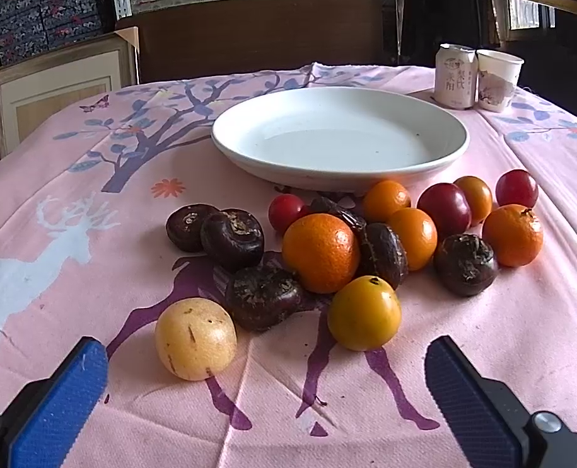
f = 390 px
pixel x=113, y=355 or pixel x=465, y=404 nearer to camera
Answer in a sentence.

For pixel x=113, y=355 versus pixel x=465, y=404, closer to the camera is pixel x=465, y=404.

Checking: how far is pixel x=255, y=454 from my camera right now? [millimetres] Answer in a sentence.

From the look of it, pixel x=255, y=454 is 149mm from the camera.

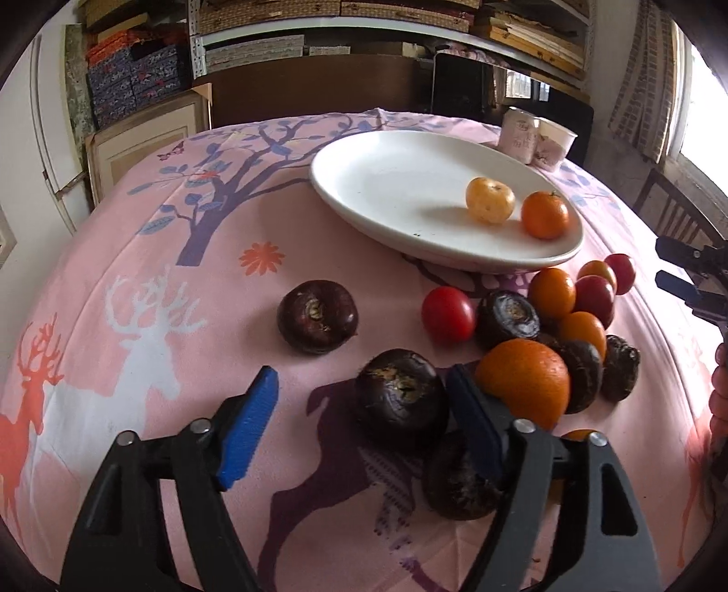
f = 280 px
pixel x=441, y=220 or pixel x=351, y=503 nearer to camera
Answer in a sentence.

For pixel x=441, y=220 versus pixel x=351, y=503, closer to the camera is pixel x=351, y=503.

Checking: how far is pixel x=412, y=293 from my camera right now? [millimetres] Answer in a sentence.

From the look of it, pixel x=412, y=293 is 171mm from the camera.

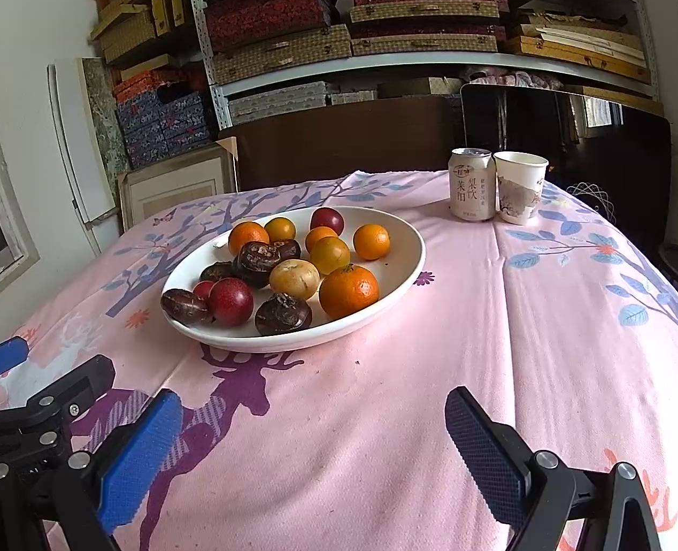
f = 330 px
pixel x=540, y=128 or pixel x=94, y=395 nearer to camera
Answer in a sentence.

For pixel x=540, y=128 versus pixel x=94, y=395, closer to the camera is pixel x=94, y=395.

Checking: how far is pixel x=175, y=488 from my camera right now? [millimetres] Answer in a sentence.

From the look of it, pixel x=175, y=488 is 149mm from the camera.

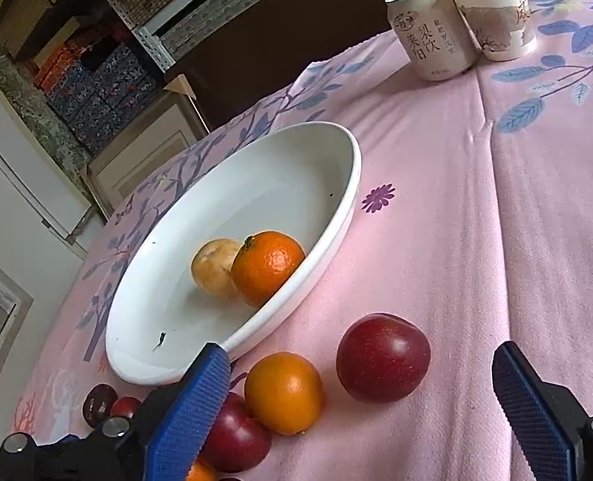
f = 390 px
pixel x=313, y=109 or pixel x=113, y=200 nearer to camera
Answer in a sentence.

For pixel x=313, y=109 versus pixel x=113, y=200, closer to the camera is pixel x=313, y=109.

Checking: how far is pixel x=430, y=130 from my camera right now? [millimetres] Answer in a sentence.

From the look of it, pixel x=430, y=130 is 277mm from the camera.

